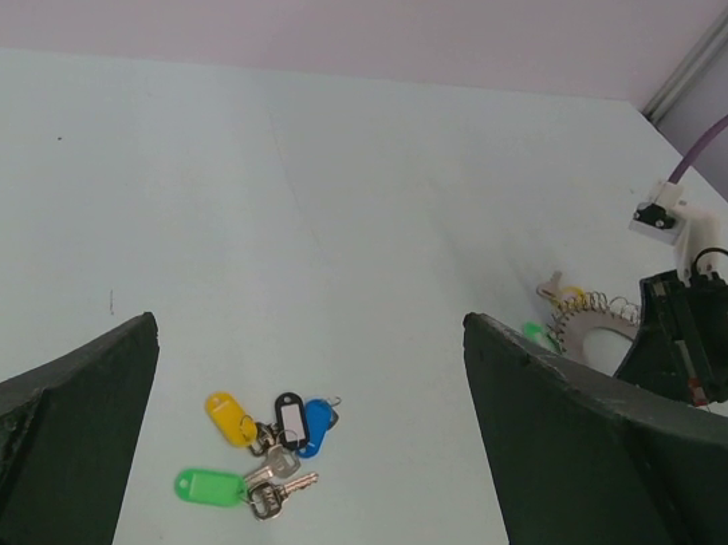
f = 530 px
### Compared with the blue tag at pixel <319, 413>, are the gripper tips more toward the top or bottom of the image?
top

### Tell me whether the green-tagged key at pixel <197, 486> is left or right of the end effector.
left

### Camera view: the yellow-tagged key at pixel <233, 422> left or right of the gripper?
left

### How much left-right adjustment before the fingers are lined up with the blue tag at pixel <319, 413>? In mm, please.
right 6 mm

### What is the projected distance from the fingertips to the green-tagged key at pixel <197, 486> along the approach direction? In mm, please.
28 mm

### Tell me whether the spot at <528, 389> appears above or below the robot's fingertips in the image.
below

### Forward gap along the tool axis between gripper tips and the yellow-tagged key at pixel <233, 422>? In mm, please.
75 mm

